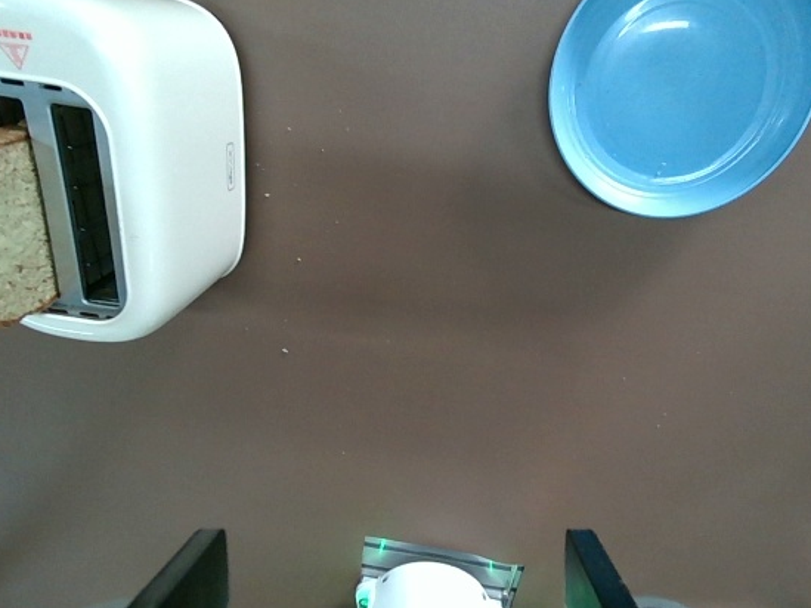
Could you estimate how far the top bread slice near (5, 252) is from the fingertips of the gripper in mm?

approximately 320 millimetres

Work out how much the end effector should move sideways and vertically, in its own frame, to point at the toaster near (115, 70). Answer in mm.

left by 170 millimetres, up by 191 millimetres

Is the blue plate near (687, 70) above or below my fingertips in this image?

above

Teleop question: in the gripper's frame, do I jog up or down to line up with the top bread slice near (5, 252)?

up

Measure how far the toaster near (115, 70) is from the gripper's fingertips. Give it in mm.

approximately 309 millimetres

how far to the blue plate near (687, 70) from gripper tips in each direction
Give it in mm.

right by 205 millimetres, up by 233 millimetres, forward by 296 millimetres

